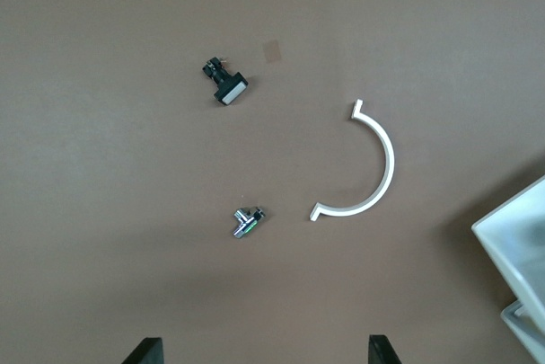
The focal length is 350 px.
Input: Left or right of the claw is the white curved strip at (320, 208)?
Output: right
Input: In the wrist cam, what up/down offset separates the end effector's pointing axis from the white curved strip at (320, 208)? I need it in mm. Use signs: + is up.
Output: +34
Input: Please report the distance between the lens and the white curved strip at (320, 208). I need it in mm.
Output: 542
